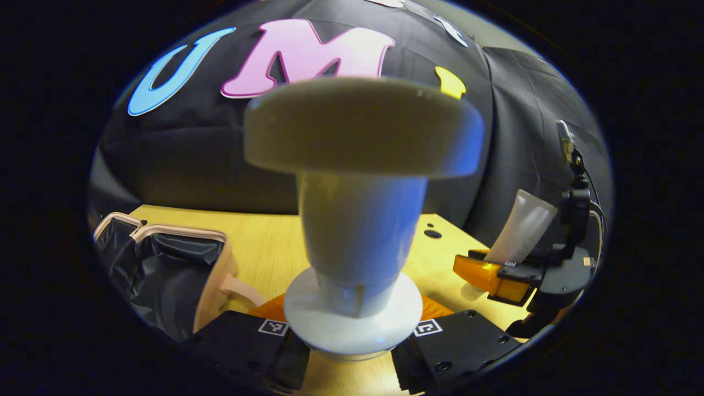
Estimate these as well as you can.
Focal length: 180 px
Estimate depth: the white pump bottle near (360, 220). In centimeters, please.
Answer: Approximately 4.3cm.
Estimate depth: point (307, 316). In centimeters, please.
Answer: Approximately 6.5cm.
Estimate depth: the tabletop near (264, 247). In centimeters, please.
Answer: Approximately 32.4cm.
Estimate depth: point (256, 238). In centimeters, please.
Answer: Approximately 34.5cm.
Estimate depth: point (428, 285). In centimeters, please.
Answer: Approximately 28.2cm.
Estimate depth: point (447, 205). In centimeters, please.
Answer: Approximately 64.4cm.
